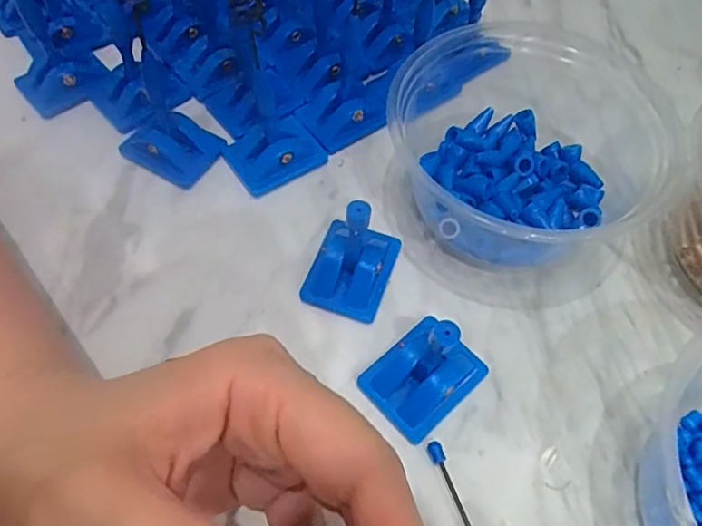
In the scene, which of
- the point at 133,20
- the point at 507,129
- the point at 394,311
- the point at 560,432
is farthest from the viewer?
the point at 133,20

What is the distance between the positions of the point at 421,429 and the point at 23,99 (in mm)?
266

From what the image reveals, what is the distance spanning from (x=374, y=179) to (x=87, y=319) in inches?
5.80

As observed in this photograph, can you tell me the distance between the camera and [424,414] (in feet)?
0.699

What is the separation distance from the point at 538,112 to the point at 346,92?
10.8 cm

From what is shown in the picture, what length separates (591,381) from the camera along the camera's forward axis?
0.229m

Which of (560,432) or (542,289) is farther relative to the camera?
(542,289)

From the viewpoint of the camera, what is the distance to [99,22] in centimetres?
32.9

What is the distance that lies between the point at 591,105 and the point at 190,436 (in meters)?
0.283

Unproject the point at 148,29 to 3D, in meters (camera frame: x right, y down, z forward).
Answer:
(-0.117, -0.135, 0.319)

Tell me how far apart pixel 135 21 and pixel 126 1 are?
1.5 centimetres

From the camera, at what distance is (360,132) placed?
29.1 centimetres

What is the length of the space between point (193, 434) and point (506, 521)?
0.126 meters

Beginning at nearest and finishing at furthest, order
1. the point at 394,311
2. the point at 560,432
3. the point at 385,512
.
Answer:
1. the point at 385,512
2. the point at 560,432
3. the point at 394,311

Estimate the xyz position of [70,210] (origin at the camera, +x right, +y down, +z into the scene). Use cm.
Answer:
(-13.5, -2.5, 26.6)

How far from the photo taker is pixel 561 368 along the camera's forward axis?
0.760 feet

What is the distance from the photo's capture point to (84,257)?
253mm

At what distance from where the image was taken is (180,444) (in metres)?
0.137

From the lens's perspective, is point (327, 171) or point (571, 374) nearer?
point (571, 374)

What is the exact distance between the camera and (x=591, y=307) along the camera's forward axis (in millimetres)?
247

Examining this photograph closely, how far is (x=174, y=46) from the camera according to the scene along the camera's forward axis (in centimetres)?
31.2

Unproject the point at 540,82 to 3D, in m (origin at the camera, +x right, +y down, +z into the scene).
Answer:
(0.107, -0.102, 0.314)

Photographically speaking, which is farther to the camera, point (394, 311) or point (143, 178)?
point (143, 178)
